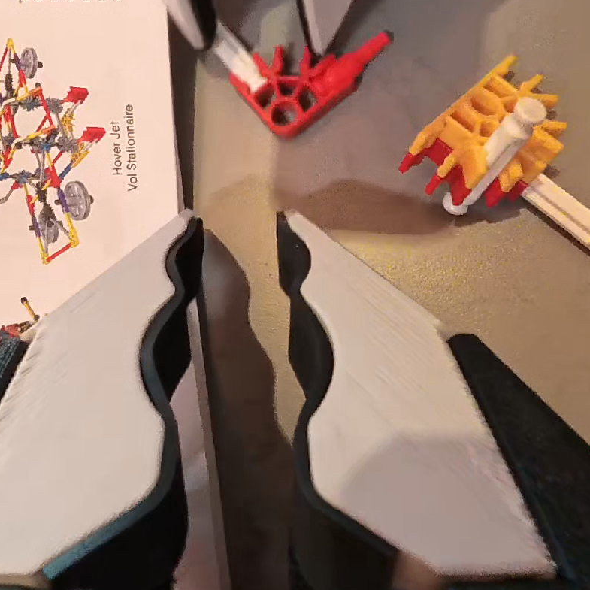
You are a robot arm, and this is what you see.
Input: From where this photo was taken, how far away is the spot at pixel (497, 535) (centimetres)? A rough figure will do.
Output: 7 cm.
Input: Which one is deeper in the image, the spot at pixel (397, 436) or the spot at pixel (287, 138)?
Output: The spot at pixel (287, 138).
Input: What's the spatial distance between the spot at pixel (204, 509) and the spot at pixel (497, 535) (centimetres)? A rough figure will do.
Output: 9 cm.
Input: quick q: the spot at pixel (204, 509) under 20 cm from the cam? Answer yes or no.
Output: Yes.
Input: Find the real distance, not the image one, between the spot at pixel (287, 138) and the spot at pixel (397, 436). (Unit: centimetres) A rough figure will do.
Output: 10 cm.
